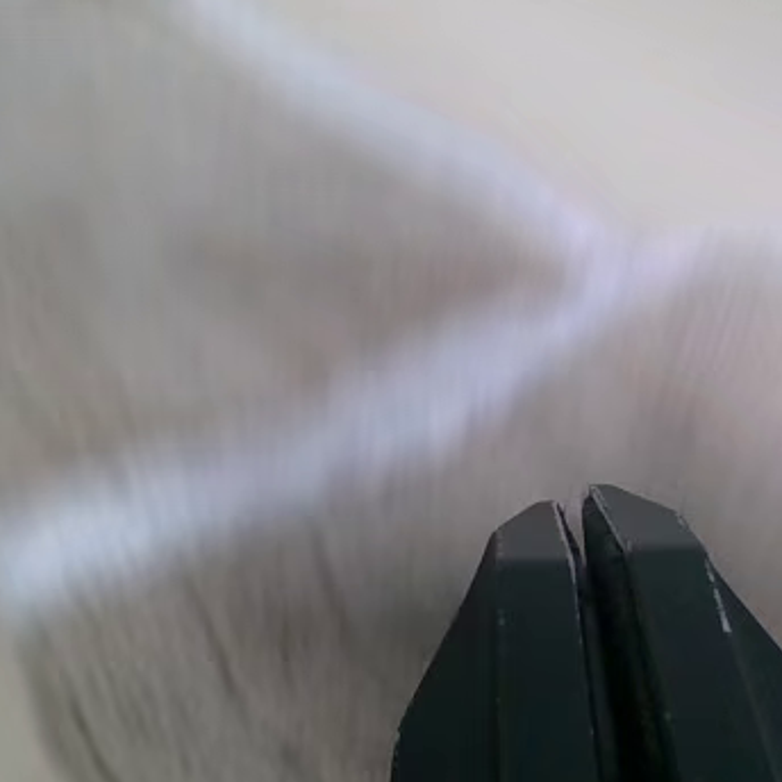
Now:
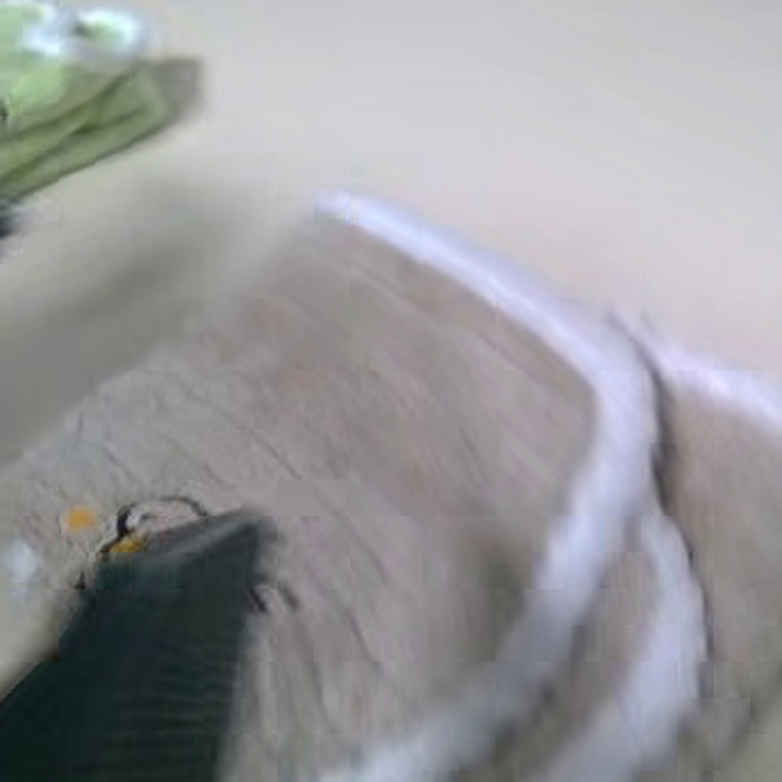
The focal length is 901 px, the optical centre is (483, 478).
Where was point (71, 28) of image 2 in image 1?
out of view
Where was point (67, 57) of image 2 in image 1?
out of view
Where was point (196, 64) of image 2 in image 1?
out of view
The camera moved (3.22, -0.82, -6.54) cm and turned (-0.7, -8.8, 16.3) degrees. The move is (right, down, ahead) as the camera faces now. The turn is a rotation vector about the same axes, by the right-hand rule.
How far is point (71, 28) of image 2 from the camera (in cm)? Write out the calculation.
In image 1: out of view, so can't triangulate
Depth by eye: about 40.1 cm
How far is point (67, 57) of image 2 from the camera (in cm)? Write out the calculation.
In image 1: out of view, so can't triangulate
Depth by eye: about 38.6 cm
